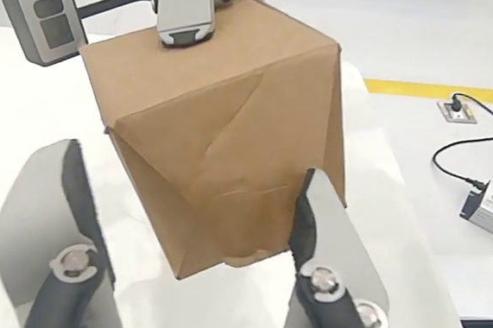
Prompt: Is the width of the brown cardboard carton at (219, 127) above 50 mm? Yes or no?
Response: yes

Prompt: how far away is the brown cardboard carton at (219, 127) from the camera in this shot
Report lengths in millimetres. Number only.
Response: 123

